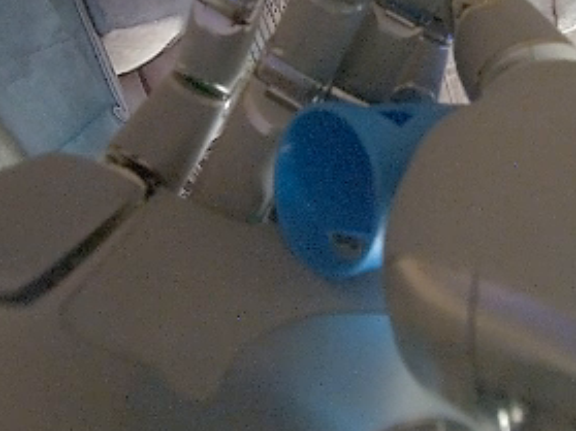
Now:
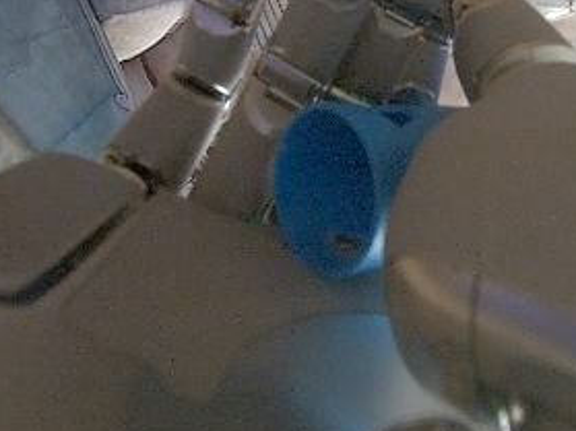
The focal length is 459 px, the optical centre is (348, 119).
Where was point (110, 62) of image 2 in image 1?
[108, 75]
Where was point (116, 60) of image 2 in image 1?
[114, 73]
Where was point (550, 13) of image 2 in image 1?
hidden
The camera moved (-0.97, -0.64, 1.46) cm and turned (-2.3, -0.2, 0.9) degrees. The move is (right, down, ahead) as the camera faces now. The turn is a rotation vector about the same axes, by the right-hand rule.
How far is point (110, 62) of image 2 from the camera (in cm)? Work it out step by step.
In image 1: (108, 75)
Lens distortion: small
Corrected for the turn = (108, 75) rotated by (2.3, 0.2, -0.9) degrees = (108, 60)
Shift in x = 108 − 110 = -2 px, too small to triangulate
Depth ≈ 61.7 cm
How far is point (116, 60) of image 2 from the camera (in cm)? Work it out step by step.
In image 1: (114, 73)
Lens distortion: small
Corrected for the turn = (114, 73) rotated by (2.3, 0.2, -0.9) degrees = (114, 58)
Shift in x = 114 − 116 = -2 px, too small to triangulate
Depth ≈ 61.5 cm
